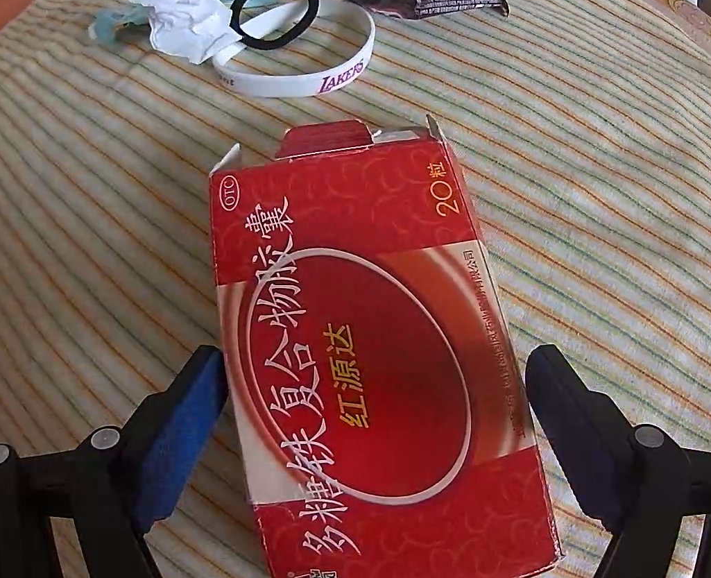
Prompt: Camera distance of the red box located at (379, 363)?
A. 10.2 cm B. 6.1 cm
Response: A. 10.2 cm

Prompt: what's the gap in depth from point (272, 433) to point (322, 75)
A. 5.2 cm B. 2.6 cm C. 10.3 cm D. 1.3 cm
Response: A. 5.2 cm

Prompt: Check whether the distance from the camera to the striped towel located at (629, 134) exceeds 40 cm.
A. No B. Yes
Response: A. No

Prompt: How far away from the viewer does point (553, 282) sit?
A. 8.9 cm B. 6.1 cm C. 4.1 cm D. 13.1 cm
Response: D. 13.1 cm

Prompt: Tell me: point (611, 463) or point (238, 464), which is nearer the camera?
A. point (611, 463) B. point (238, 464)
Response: A. point (611, 463)

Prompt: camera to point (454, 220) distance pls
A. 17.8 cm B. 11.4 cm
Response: B. 11.4 cm

